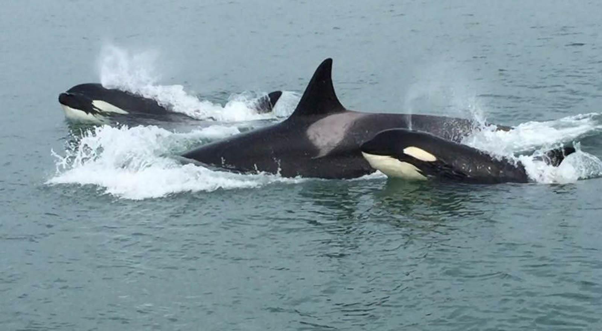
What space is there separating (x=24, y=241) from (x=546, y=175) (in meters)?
9.51

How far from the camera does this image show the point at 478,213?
1750 centimetres

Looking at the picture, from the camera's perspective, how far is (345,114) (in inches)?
830

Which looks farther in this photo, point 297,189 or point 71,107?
point 71,107

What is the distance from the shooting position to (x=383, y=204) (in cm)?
1858

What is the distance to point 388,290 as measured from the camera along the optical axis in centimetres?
1464

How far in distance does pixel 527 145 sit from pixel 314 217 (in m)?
5.91

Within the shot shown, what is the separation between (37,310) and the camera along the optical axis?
48.9ft

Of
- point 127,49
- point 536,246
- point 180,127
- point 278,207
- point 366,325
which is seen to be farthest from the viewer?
point 127,49

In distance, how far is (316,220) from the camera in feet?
59.1

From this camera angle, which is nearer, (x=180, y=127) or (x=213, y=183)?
(x=213, y=183)

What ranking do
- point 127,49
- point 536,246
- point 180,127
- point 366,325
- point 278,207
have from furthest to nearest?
point 127,49
point 180,127
point 278,207
point 536,246
point 366,325

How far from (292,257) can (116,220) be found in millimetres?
3955

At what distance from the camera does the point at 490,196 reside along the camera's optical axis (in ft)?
60.2

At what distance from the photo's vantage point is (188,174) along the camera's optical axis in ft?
67.6

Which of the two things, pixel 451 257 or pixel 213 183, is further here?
pixel 213 183

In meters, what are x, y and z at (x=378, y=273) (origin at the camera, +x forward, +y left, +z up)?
(15.27, -1.13, -1.59)

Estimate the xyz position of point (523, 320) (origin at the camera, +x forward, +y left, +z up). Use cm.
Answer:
(1334, -286, -198)

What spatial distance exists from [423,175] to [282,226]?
314cm

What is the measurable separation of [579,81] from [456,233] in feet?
46.4

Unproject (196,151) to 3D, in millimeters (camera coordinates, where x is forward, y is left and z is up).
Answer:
(21859, 2201, 304)

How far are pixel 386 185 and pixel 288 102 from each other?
33.5 ft

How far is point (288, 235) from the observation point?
17.4 m
